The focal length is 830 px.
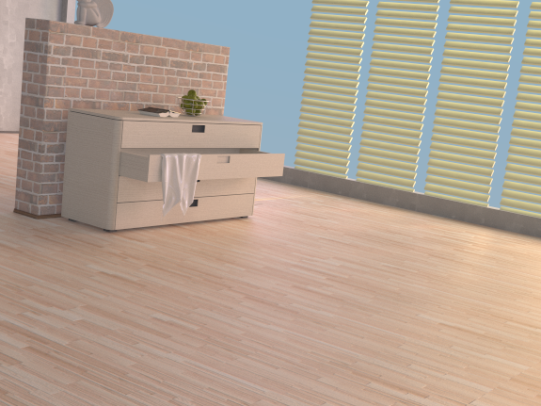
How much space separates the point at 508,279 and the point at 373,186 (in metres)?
2.42

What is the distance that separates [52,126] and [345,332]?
7.39 ft

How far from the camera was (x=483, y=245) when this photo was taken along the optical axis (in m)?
5.28

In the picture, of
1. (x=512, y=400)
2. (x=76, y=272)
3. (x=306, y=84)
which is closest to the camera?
(x=512, y=400)

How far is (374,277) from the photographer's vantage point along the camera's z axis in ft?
13.4

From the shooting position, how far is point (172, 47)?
17.1ft

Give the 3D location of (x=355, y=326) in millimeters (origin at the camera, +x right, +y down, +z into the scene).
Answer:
(331, 483, 3245)

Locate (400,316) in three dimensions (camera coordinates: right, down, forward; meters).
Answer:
(0.54, 0.47, 3.45)

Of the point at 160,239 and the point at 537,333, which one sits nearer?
the point at 537,333

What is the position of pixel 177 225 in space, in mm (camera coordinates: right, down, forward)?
(-532, 131, 4879)

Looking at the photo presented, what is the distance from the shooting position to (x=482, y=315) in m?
3.59

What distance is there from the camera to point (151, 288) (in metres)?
3.50

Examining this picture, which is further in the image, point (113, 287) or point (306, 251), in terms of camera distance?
point (306, 251)

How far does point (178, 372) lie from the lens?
259 cm

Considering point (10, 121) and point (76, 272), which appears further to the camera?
point (10, 121)

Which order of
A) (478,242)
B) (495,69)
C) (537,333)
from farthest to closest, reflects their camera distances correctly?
(495,69) > (478,242) > (537,333)

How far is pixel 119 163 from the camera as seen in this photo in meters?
4.44

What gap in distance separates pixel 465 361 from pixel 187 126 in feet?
7.81

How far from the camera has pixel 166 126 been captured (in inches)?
183

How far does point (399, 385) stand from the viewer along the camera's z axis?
2.64 meters

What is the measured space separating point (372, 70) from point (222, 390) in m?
4.59

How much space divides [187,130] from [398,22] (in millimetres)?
2475

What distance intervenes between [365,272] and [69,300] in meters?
1.55
